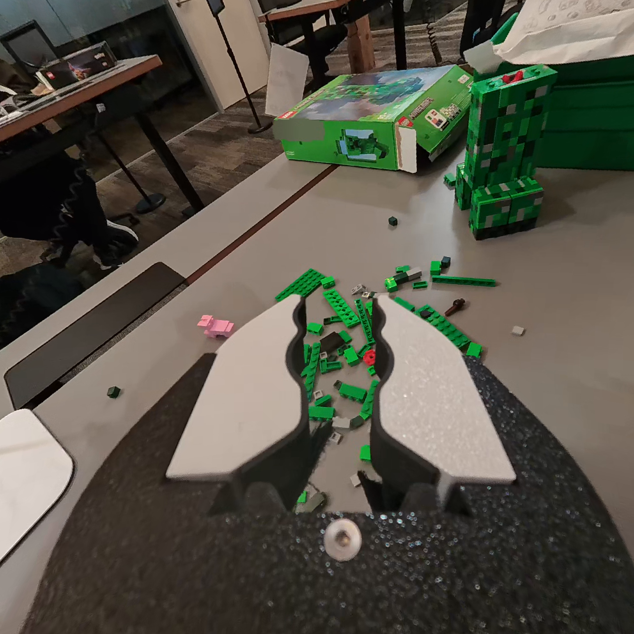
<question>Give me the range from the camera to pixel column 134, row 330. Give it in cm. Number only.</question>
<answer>44.6</answer>
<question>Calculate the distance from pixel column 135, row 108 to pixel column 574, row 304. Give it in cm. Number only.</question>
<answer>176.4</answer>
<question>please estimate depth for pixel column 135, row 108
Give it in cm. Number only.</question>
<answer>142.8</answer>
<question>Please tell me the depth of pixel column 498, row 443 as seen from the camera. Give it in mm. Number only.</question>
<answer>66</answer>
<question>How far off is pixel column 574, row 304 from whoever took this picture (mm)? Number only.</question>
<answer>279</answer>
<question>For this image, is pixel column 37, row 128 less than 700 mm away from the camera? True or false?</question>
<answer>False.</answer>
